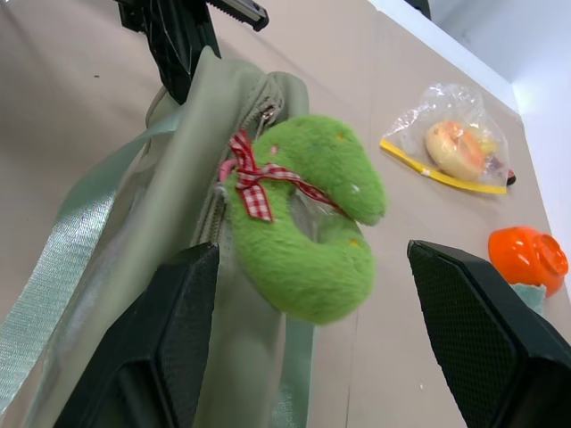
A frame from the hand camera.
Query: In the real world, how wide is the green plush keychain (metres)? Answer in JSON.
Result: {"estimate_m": 0.048}
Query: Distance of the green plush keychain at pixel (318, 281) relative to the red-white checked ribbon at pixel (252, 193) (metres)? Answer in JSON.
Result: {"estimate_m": 0.034}
